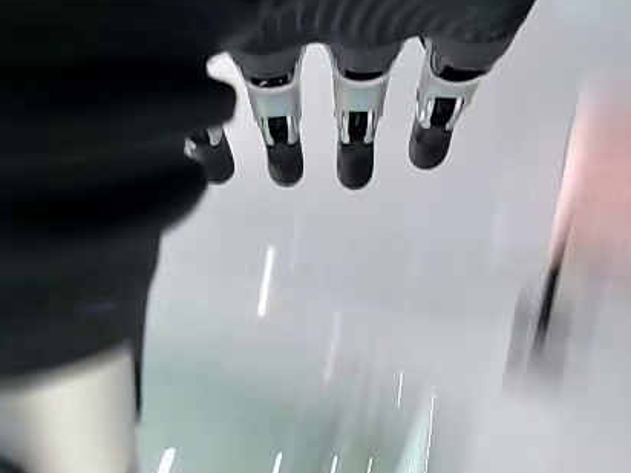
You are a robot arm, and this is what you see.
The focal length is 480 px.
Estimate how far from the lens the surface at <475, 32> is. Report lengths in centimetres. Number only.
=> 10.2
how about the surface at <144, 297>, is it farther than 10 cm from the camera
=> no
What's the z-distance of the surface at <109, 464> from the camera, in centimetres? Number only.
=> 8.0
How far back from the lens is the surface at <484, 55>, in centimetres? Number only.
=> 11.9
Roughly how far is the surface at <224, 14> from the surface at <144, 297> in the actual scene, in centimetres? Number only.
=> 4.2
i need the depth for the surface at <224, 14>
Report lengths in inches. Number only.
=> 2.6
